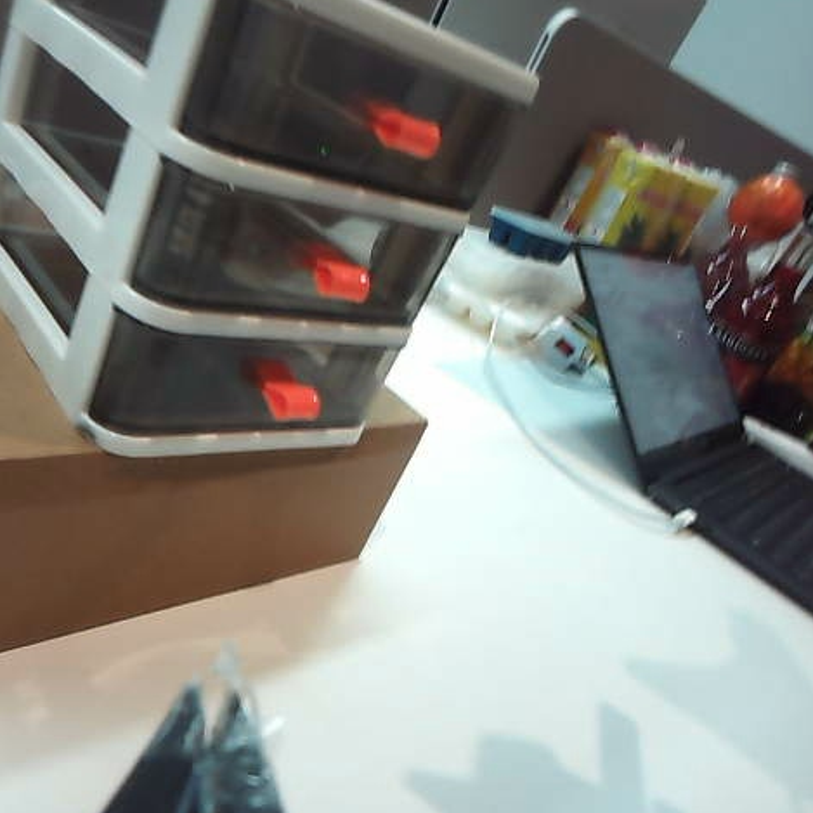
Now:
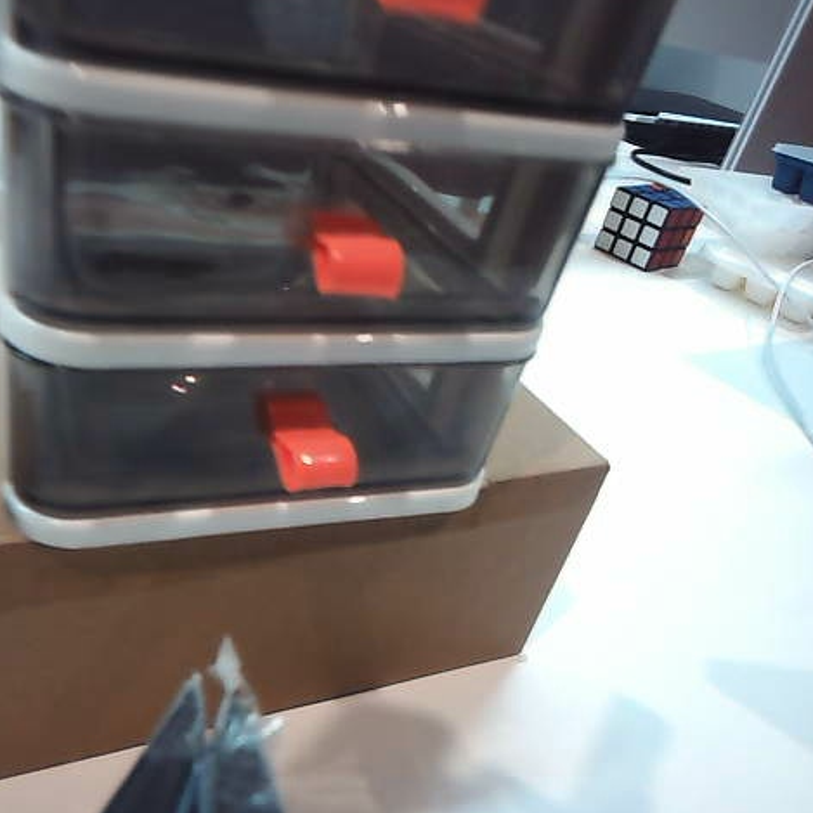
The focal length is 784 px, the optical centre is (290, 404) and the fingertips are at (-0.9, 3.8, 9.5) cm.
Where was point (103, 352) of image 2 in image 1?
[188, 324]
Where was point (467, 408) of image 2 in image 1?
[360, 377]
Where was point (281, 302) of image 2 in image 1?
[287, 300]
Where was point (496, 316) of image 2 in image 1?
[390, 318]
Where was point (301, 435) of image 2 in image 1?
[283, 386]
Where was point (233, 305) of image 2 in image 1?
[261, 300]
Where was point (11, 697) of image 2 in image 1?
[57, 574]
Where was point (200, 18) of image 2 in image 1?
[285, 134]
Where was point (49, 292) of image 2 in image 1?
[165, 283]
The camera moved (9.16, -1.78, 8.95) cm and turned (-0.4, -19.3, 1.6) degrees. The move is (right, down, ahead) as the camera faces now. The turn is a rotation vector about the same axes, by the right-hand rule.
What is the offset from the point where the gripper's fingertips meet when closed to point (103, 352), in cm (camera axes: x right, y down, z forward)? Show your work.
Same point in image 1: (188, 324)
Lens distortion: small
Corrected for the turn = (188, 324) rotated by (0.4, 19.3, -1.6) degrees = (453, 317)
Disparity in x = 453 - 103 = 350 px
Pixels from centre = 453 - 290 = 163 px
Depth = (focal length * move right - pixels from centre * move ahead) / disparity = (784 * 9.16 - 163 * 8.95) / 350 = (7181.44 - 1458.85) / 350 = 5722.59 / 350 = 16.4 cm
Right of the camera = (x - centre x) * depth / focal length = (103 - 290) * 16.4 / 784 = -3.9 cm
Down from the camera = (y - centre y) * depth / focal length = (352 - 404) * 16.4 / 784 = -1.1 cm
Offset = (right, down, depth) - fingertips = (-3.9, -1.1, 16.4) - (-0.9, 3.8, 9.5) = (-3.0, -4.9, 6.9) cm
Between the fingers? no
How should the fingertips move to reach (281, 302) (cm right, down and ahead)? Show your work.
Same point in image 1: (287, 300)
Lens distortion: small
Corrected for the turn = (287, 300) rotated by (0.4, 19.3, -1.6) degrees = (558, 284)
Disparity in x = 558 - 281 = 277 px
Pixels from centre = 558 - 290 = 268 px
Depth = (focal length * move right - pixels from centre * move ahead) / disparity = (784 * 9.16 - 268 * 8.95) / 277 = (7181.44 - 2398.6) / 277 = 4782.84 / 277 = 17.3 cm
Right of the camera = (x - centre x) * depth / focal length = (281 - 290) * 17.3 / 784 = -0.2 cm
Down from the camera = (y - centre y) * depth / focal length = (302 - 404) * 17.3 / 784 = -2.3 cm
Offset = (right, down, depth) - fingertips = (-0.2, -2.3, 17.3) - (-0.9, 3.8, 9.5) = (0.7, -6.1, 7.8) cm
Between the fingers? no
